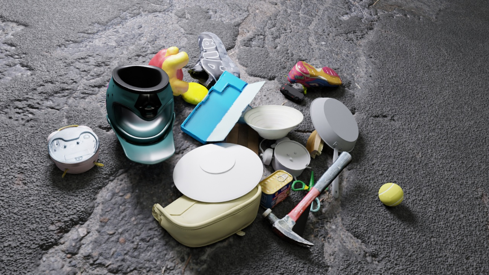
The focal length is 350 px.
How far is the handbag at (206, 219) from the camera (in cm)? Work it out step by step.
Edges: (151, 212), (261, 197)
Physical span ~ 26.8 cm
Apparent span = sqrt((261 - 151)**2 + (212 - 197)**2) = 111 px
Depth = focal length * physical span / apparent span = 350 * 26.8 / 111 = 84.5 cm
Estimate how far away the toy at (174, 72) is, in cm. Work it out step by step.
Edges: (158, 52), (188, 89)
Physical span ~ 14.7 cm
Apparent span = sqrt((188 - 158)**2 + (89 - 52)**2) = 48 px
Depth = focal length * physical span / apparent span = 350 * 14.7 / 48 = 107.2 cm
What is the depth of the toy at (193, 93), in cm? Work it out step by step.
Edges: (200, 84), (188, 103)
Physical span ~ 7.1 cm
Apparent span = sqrt((200 - 188)**2 + (103 - 84)**2) = 22 px
Depth = focal length * physical span / apparent span = 350 * 7.1 / 22 = 113.0 cm
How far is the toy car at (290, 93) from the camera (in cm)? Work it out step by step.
Edges: (281, 86), (302, 101)
Physical span ~ 9.1 cm
Apparent span = sqrt((302 - 281)**2 + (101 - 86)**2) = 26 px
Depth = focal length * physical span / apparent span = 350 * 9.1 / 26 = 122.5 cm
